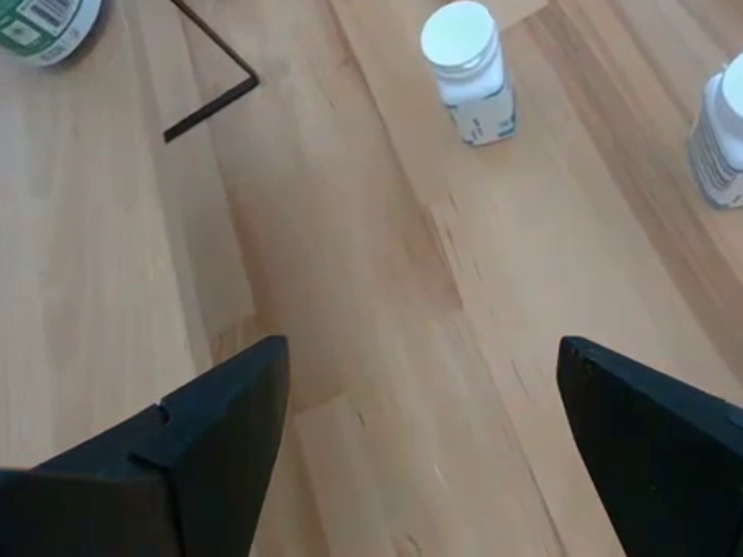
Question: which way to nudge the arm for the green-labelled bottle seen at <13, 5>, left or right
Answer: Pretty sure it's left.

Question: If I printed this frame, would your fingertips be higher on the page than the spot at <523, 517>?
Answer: Yes.

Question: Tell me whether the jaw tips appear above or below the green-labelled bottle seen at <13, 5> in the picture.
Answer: The jaw tips appear below the green-labelled bottle seen at <13, 5> in the picture.

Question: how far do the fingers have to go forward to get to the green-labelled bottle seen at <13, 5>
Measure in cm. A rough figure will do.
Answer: 19 cm along the approach axis.

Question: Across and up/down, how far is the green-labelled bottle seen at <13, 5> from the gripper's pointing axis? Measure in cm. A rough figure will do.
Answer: Move the gripper 19 cm to the left and 8 cm up.

